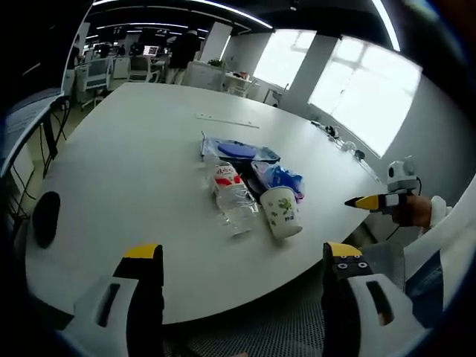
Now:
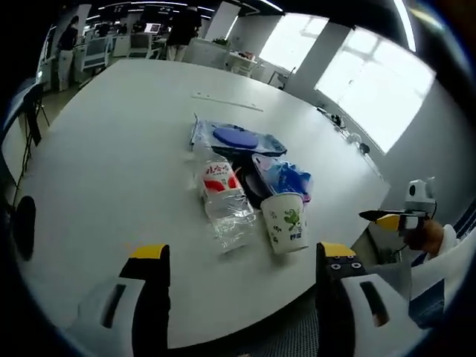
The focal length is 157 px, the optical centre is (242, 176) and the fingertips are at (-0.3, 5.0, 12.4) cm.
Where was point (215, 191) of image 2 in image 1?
[224, 186]
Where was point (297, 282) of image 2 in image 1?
[297, 262]
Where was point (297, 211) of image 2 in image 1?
[288, 199]
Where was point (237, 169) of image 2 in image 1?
[240, 174]
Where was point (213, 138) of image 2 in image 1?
[218, 151]
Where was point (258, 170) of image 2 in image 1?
[256, 173]
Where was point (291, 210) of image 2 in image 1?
[283, 198]
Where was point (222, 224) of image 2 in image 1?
[231, 213]
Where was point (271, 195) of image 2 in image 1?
[267, 190]
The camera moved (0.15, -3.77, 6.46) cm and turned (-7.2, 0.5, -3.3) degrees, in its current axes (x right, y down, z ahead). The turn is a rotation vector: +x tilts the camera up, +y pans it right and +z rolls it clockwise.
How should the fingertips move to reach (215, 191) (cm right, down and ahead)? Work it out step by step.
Match in image 1: (224, 186)
Lens distortion: small
Corrected for the turn = (224, 186) rotated by (7.2, -0.5, 3.3) degrees = (223, 165)
Disparity in y = 165 - 191 = -26 px
Pixels from centre = 165 - 176 = -11 px
Depth = (focal length × move down - pixels from centre × move ahead) / disparity = (157 × (-3.77) - (-11) × 6.46) / (-26) = (-591.89 - (-71.06)) / (-26) = -520.83 / (-26) = 20.0 cm
Right of the camera = (x - centre x) × depth / focal length = (215 - 242) × 20.0 / 157 = -3.4 cm
Down from the camera = (y - centre y) × depth / focal length = (191 - 176) × 20.0 / 157 = 1.9 cm
Offset = (right, down, depth) - fingertips = (-3.4, 1.9, 20.0) - (-0.3, 5.0, 12.4) = (-3.1, -3.1, 7.6) cm
If I closed now, would that point be between the fingertips? no
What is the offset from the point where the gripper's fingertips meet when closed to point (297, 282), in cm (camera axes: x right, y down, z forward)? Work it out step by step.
Match in image 1: (297, 262)
Lens distortion: too large to triangulate
Estimated depth ≈ 19.6 cm
Right of the camera ≈ 8.7 cm
Down from the camera ≈ 16.8 cm
Offset = (right, down, depth) - fingertips = (8.7, 16.8, 19.6) - (-0.3, 5.0, 12.4) = (9.0, 11.8, 7.2) cm
If I closed now, would that point be between the fingertips? no
